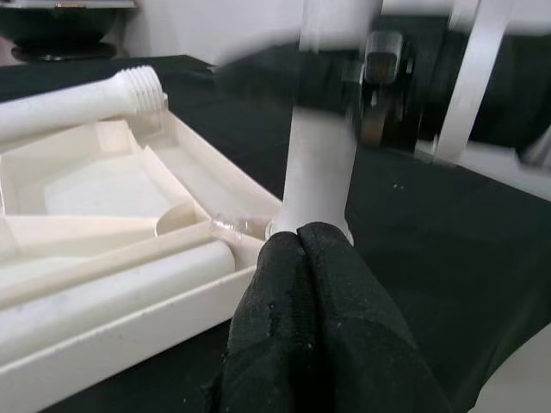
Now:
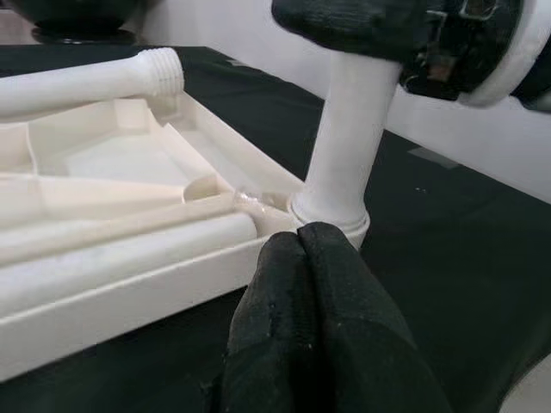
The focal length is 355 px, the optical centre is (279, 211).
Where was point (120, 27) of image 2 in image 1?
[101, 40]
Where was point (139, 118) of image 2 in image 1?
[121, 138]
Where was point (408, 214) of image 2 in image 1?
[390, 215]
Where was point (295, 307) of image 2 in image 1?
on the gripper
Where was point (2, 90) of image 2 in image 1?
out of view
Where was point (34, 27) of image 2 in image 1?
[13, 46]
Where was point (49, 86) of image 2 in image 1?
[28, 114]
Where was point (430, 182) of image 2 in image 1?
[412, 181]
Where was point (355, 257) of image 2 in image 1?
on the gripper
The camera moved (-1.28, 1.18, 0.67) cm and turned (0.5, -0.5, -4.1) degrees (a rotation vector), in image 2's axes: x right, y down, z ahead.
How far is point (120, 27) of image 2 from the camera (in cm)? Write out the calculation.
In image 1: (101, 40)
Lens distortion: small
With the camera's turn undone = (101, 40) rotated by (-0.5, 0.5, 4.1) degrees = (118, 32)
Shift in y = 32 - 27 = 5 px, too small to triangulate
Depth by eye ≈ 103.7 cm
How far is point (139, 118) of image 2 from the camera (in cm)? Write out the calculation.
In image 1: (121, 138)
Lens distortion: small
With the camera's turn undone = (121, 138) rotated by (-0.5, 0.5, 4.1) degrees = (130, 131)
Shift in y = 131 - 118 = 13 px
Pixels from centre = 131 - 211 = -80 px
Depth = (focal length × move down - pixels from centre × move ahead) / shift = (355 × 1.18 - (-80) × 0.67) / 13 = (418.9 - (-53.6)) / 13 = 472.5 / 13 = 36.3 cm
